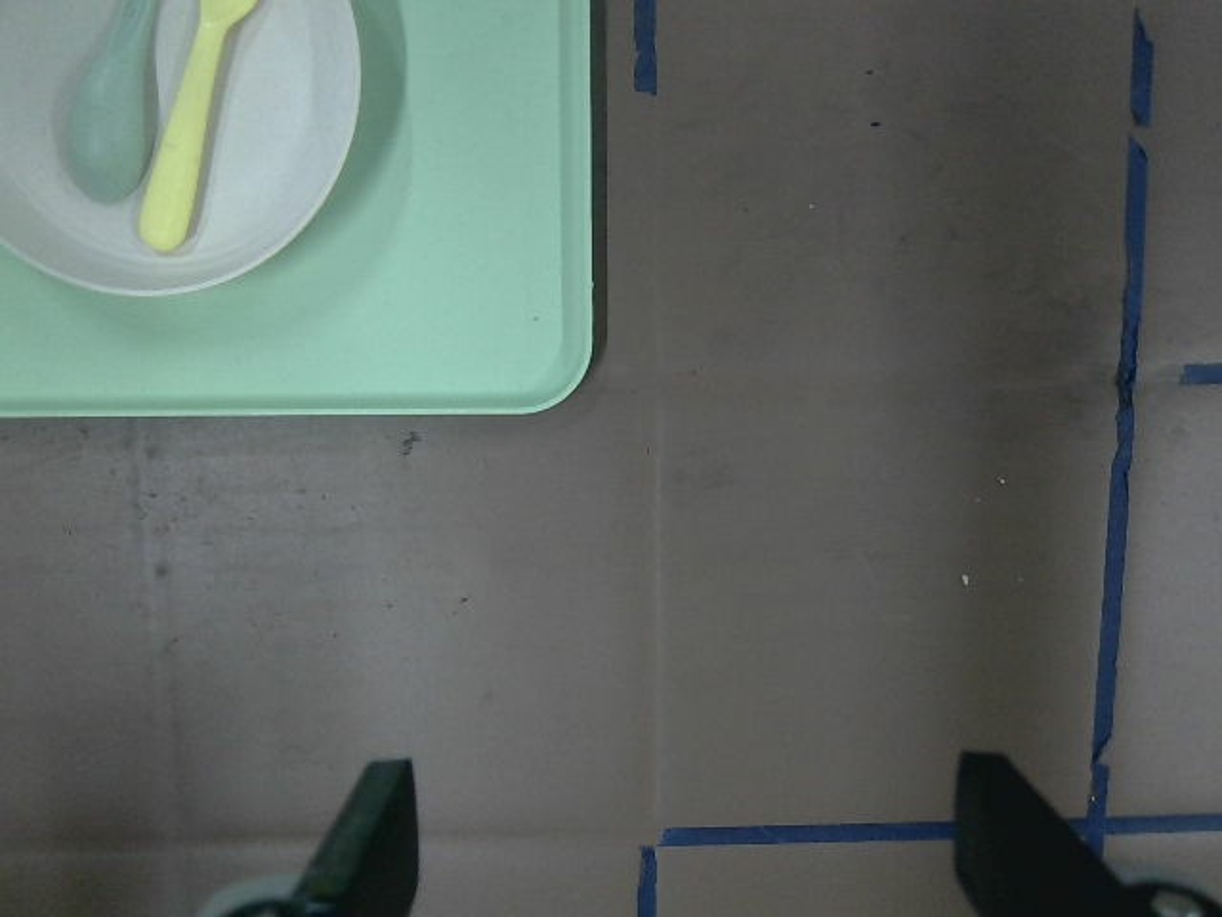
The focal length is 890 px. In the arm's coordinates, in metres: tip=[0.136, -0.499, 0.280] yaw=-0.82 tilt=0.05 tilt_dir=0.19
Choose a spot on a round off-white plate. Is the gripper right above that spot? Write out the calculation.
Round off-white plate: pixel (287, 109)
Where the gripper would land: (628, 544)
Error right in the image ≈ -0.154 m
Error up in the image ≈ 0.208 m
Image right, in the arm's axes = (cos(yaw), sin(yaw)) = (cos(-0.82), sin(-0.82)) = (0.682, -0.731)
Image up, in the arm's axes = (-sin(yaw), cos(yaw)) = (0.731, 0.682)
Move = error right × image right + error up × image up = -0.154 × (0.682, -0.731) + 0.208 × (0.731, 0.682) = (0.047, 0.254) m
Target = tip + move = (0.136, -0.499) + (0.047, 0.254) = (0.183, -0.245) m
Distance to move = √(0.047² + 0.254²) = 0.258 m
Lined up (within 0.02 m)? 0.258 ≥ 0.02, so no
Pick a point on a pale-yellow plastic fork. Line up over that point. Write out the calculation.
Pale-yellow plastic fork: pixel (167, 211)
Where the gripper would land: (628, 544)
Error right in the image ≈ -0.210 m
Error up in the image ≈ 0.162 m
Image right, in the arm's axes = (cos(yaw), sin(yaw)) = (cos(-0.82), sin(-0.82)) = (0.682, -0.731)
Image up, in the arm's axes = (-sin(yaw), cos(yaw)) = (0.731, 0.682)
Move = error right × image right + error up × image up = -0.210 × (0.682, -0.731) + 0.162 × (0.731, 0.682) = (-0.025, 0.264) m
Target = tip + move = (0.136, -0.499) + (-0.025, 0.264) = (0.111, -0.235) m
Distance to move = √((-0.025)² + 0.264²) = 0.265 m
Lined up already (within 0.02 m)? 0.265 ≥ 0.02, so no
